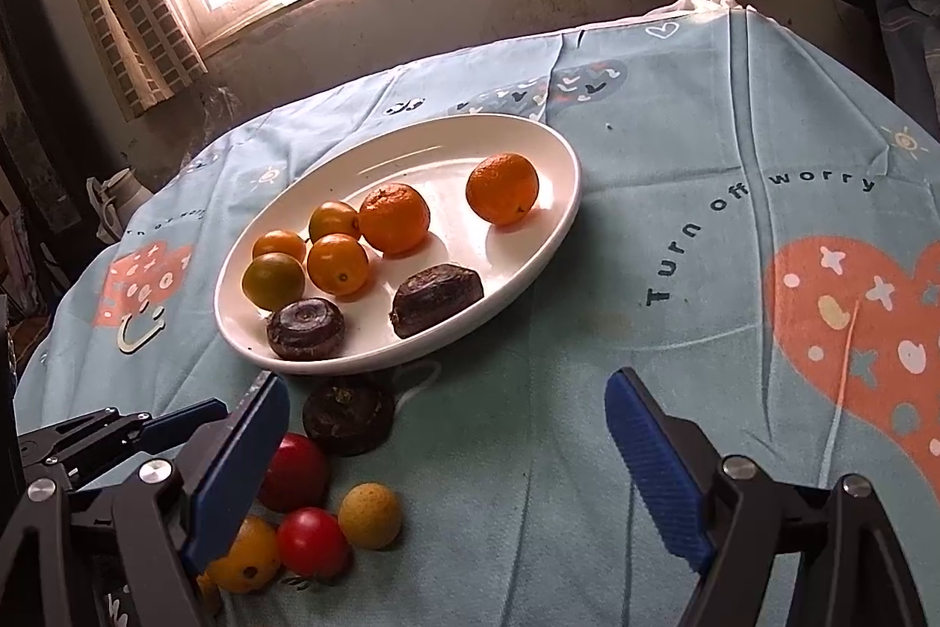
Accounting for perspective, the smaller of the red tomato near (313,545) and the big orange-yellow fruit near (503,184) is the red tomato.
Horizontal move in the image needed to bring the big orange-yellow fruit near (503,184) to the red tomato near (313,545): left.
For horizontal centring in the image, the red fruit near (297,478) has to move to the right.
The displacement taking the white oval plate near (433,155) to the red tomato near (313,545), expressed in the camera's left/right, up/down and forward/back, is 3.9 cm to the left, 19.4 cm down and 22.3 cm back.
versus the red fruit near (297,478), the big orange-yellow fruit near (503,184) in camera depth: farther
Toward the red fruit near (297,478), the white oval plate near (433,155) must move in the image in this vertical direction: down.
